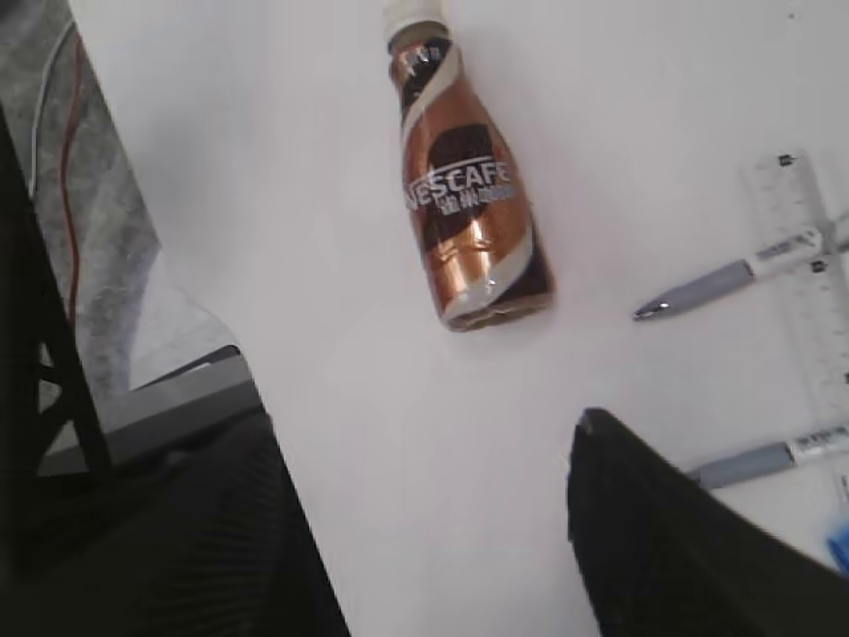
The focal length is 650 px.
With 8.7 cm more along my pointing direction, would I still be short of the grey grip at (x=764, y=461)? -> yes
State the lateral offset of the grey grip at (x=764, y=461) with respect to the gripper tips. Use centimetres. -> right: 15.6
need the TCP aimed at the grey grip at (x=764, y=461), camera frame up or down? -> down
